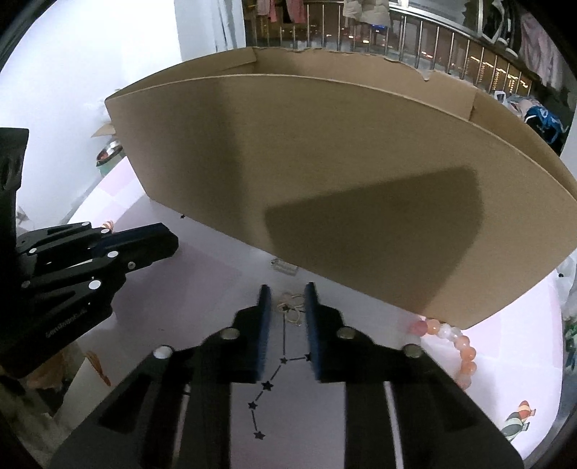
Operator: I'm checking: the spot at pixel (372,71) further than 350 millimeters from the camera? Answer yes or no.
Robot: No.
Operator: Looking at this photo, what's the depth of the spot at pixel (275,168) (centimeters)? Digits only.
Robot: 8.5
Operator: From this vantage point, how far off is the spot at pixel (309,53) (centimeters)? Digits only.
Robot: 19.9
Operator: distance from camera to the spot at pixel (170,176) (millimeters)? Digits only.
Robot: 135
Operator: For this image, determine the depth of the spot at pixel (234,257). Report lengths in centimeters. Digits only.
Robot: 15.0
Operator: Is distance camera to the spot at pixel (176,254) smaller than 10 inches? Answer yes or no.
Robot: Yes.
